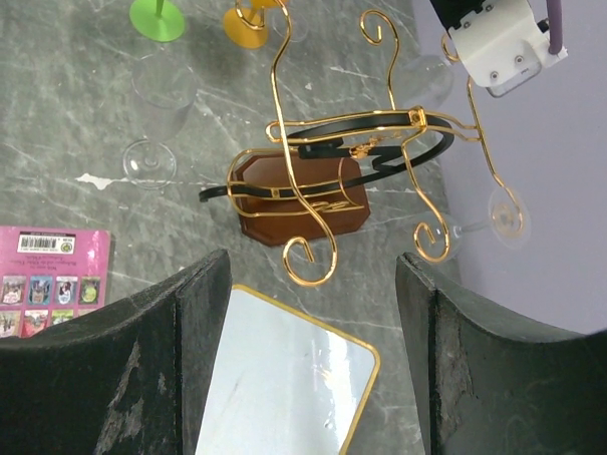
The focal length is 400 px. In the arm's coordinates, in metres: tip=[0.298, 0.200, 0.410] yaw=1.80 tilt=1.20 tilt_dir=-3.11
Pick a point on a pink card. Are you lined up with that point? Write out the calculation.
Pink card: at (52, 267)
Spot straight below the gripper: (182, 302)
Offset right in the picture ≈ -0.144 m
Offset up in the picture ≈ 0.034 m
Picture right, in the arm's axes = (cos(yaw), sin(yaw)) = (cos(1.80), sin(1.80)) = (-0.227, 0.974)
Picture up, in the arm's axes = (-sin(yaw), cos(yaw)) = (-0.974, -0.227)
Move = offset right × picture right + offset up × picture up = -0.144 × (-0.227, 0.974) + 0.034 × (-0.974, -0.227) = (0.000, -0.148) m
Goal = tip + move = (0.298, 0.200) + (0.000, -0.148) = (0.298, 0.052) m
Length of the move = √(0.000² + (-0.148)²) = 0.148 m
Lined up (within 0.02 m)? 0.148 ≥ 0.02, so no
